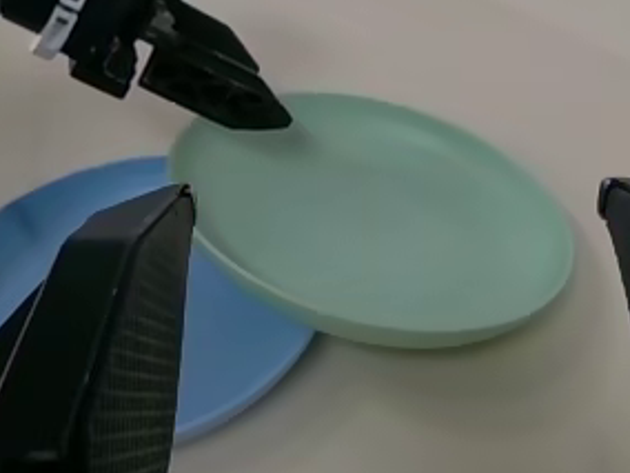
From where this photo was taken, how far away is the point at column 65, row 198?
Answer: The distance from the camera to the point at column 65, row 198 comes out to 44.1 cm.
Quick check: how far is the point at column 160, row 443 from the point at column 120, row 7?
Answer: The point at column 160, row 443 and the point at column 120, row 7 sit about 32.9 cm from each other.
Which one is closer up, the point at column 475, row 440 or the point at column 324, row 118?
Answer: For the point at column 475, row 440 versus the point at column 324, row 118, closer to the camera is the point at column 475, row 440.
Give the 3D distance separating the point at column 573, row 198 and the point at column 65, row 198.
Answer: In the real scene, the point at column 573, row 198 and the point at column 65, row 198 are separated by 25.6 cm, point to point.
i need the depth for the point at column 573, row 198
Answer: Along the camera's viewing axis, the point at column 573, row 198 is 44.4 cm out.
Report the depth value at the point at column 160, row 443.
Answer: The distance between the lens and the point at column 160, row 443 is 8.4 cm.
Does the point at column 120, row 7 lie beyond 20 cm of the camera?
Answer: Yes.
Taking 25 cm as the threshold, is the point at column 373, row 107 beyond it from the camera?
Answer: Yes.
